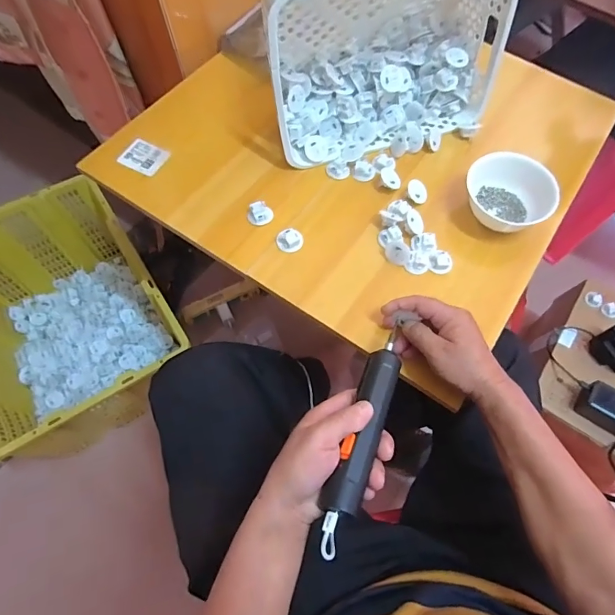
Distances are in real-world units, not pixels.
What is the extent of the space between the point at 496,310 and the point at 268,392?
0.310 meters

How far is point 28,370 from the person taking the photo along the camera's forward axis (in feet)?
2.932

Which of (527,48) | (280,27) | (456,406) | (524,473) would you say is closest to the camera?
(524,473)

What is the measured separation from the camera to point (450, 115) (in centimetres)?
62.1

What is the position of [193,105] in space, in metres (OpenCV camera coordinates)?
(-0.169, -0.304, 0.655)

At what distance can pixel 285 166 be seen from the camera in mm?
597

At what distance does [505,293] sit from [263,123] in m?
0.419

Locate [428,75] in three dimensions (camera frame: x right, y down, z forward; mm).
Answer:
(174, -329, 589)

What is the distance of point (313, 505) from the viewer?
351 mm

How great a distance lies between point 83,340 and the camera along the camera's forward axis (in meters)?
0.923

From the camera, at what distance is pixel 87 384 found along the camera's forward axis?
859mm

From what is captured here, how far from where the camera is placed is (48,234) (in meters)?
0.963

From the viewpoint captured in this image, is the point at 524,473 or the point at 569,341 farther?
the point at 569,341

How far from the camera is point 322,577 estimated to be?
42.8 cm

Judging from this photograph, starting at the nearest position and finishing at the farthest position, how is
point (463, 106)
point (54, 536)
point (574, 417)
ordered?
point (463, 106)
point (574, 417)
point (54, 536)

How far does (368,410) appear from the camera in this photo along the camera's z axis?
37.0 centimetres

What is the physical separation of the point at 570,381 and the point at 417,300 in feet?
1.547

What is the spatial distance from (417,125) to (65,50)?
0.574m

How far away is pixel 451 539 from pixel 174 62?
782 millimetres

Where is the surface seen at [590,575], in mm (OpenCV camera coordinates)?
(227, 215, 308)

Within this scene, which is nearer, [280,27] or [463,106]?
[280,27]

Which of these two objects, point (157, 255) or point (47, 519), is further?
point (157, 255)

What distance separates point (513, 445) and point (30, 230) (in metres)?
0.992
